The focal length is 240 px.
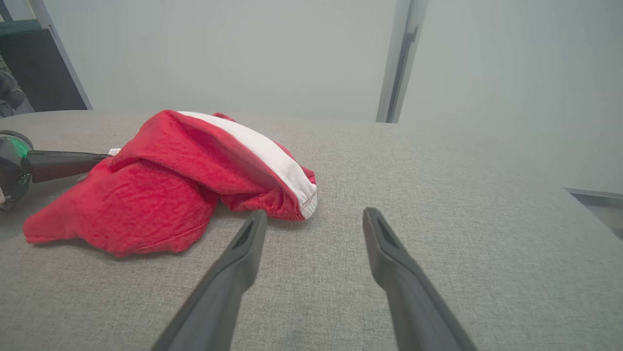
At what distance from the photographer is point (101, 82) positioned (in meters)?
0.72

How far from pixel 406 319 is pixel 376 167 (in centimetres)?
25.0

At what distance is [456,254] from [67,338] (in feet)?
0.97

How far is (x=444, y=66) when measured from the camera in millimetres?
638

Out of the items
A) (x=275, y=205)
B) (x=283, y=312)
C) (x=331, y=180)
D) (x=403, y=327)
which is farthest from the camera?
(x=331, y=180)

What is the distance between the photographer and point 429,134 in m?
0.40

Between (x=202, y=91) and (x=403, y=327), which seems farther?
(x=202, y=91)

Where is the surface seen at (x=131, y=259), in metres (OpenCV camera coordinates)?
(-0.145, 0.052, 0.189)

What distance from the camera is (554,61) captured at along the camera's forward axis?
0.59 meters

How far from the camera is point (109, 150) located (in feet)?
1.02

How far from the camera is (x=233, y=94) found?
2.376 ft

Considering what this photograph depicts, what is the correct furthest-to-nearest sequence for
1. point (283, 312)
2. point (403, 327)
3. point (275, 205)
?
point (275, 205) → point (283, 312) → point (403, 327)

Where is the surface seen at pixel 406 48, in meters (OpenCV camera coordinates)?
(0.252, -0.390, 0.627)

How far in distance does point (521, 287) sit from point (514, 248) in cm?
4.1

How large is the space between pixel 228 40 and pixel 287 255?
0.67 m

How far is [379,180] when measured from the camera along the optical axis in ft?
0.91

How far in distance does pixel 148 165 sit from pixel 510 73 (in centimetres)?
85.6

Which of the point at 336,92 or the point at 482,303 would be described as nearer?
the point at 482,303

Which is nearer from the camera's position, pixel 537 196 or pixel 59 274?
pixel 59 274

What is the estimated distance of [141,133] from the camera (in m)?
0.19

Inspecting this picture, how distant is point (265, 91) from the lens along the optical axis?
0.71 metres

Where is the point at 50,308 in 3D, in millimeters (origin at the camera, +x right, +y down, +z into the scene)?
(-187, 81, 161)

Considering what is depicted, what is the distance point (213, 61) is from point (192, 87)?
0.362ft
